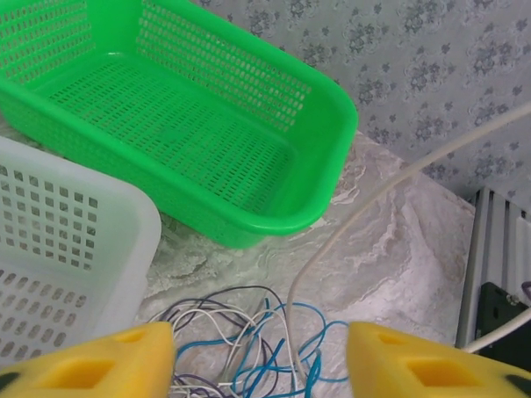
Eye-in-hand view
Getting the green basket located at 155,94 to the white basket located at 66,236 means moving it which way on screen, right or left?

left

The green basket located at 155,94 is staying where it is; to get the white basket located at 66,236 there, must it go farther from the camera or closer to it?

farther

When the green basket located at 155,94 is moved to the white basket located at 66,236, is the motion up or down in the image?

down

